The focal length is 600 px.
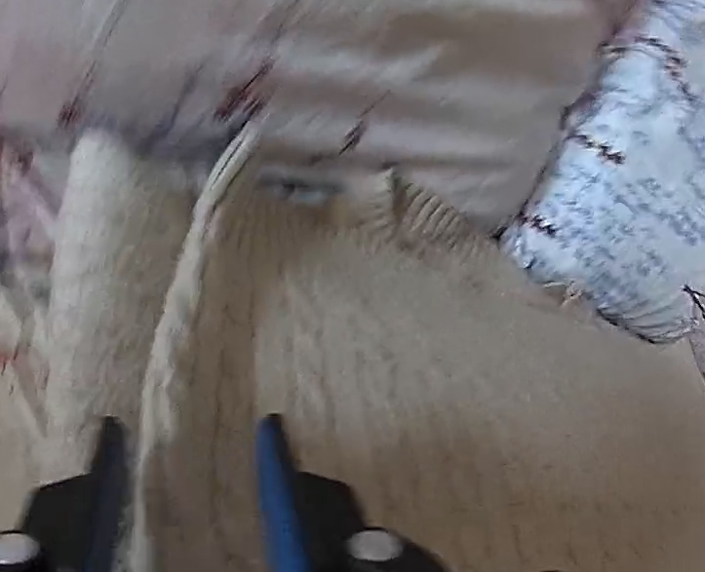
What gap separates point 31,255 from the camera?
0.183m

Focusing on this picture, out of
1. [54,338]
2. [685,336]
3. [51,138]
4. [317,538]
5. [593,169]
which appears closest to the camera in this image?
[317,538]

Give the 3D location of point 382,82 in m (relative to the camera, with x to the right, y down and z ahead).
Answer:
(0.016, -0.085, 0.245)

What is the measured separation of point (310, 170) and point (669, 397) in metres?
0.330

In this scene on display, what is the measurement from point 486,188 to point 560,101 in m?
0.081

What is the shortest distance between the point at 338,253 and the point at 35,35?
160mm

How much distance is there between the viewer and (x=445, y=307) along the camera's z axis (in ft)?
0.991

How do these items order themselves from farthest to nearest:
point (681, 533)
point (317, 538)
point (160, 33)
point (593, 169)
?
point (593, 169) > point (681, 533) > point (160, 33) > point (317, 538)

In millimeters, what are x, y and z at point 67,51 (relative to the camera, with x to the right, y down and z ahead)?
(-94, -82, 177)

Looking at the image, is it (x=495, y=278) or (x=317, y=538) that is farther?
(x=495, y=278)

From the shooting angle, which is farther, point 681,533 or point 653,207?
point 653,207

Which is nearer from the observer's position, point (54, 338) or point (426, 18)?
point (54, 338)

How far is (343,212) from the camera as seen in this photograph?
0.287 meters

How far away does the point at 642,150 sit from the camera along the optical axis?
36.7cm

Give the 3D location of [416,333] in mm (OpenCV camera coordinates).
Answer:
(30, 21, 271)

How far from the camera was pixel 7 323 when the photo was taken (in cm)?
16.1

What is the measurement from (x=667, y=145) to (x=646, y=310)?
124mm

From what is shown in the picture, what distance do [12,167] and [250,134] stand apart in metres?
0.099

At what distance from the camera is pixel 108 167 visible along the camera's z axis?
0.191 metres

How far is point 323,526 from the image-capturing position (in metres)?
0.091

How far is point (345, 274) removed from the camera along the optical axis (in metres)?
0.267

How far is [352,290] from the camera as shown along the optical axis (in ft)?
0.859
